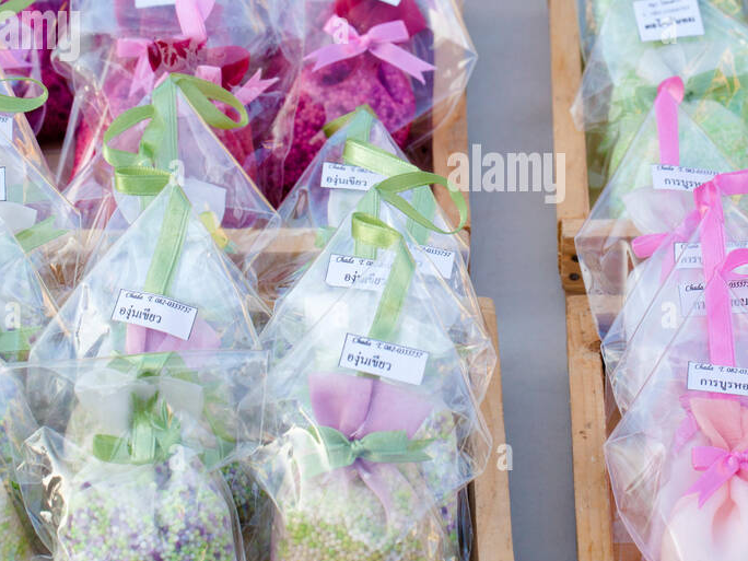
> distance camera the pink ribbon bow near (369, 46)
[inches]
43.0 in
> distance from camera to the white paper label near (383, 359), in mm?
919 mm
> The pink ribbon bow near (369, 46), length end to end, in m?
0.062 m
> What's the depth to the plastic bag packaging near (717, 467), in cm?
92.4 cm
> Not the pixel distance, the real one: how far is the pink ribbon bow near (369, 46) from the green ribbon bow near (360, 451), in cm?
26.5 cm
